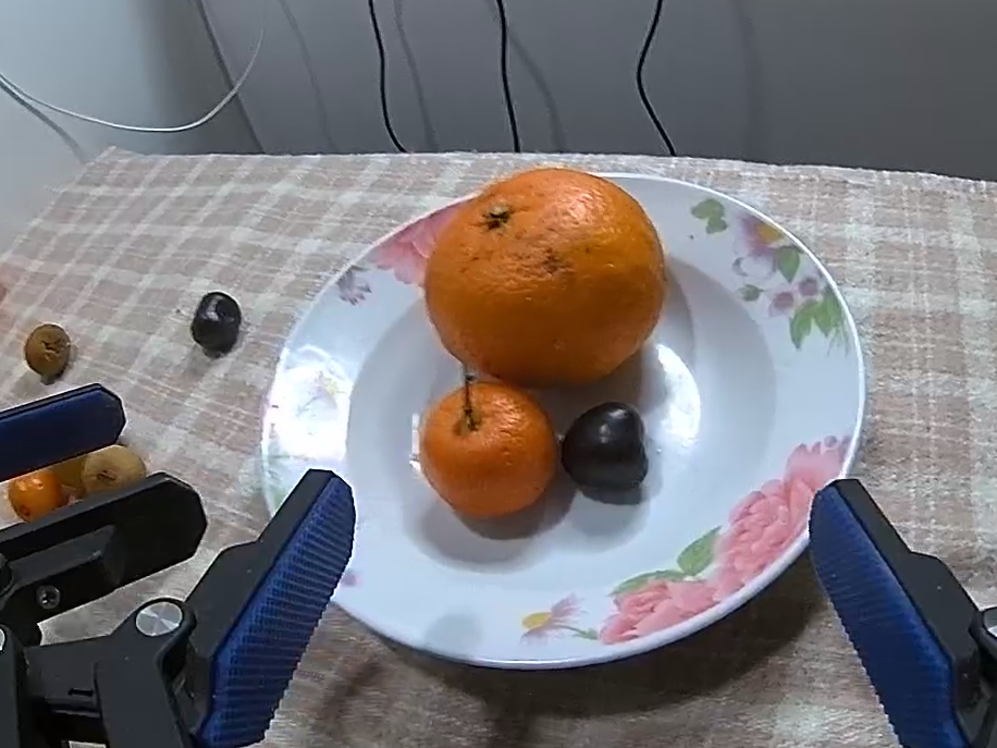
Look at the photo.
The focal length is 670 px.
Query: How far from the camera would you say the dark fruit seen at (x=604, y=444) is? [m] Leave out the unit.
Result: 0.175
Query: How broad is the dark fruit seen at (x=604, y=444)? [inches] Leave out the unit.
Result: 0.9
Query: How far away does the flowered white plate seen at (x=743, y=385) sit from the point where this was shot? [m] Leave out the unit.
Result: 0.195
